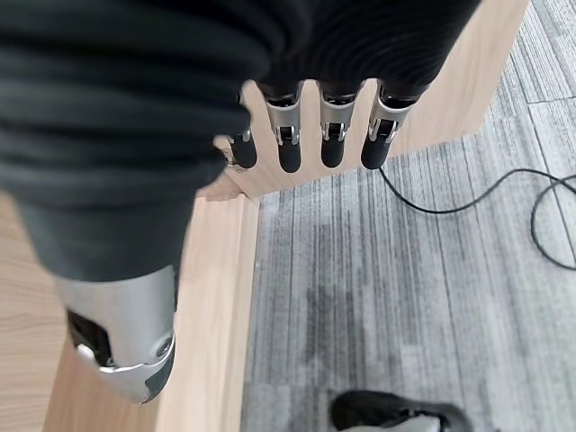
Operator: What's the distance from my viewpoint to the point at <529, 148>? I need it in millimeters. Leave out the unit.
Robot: 483
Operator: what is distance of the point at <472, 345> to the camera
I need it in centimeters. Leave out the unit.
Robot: 41.6
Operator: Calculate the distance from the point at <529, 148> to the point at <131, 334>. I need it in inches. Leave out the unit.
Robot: 25.7
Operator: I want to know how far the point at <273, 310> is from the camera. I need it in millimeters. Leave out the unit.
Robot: 527
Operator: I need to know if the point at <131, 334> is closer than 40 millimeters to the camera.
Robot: No.
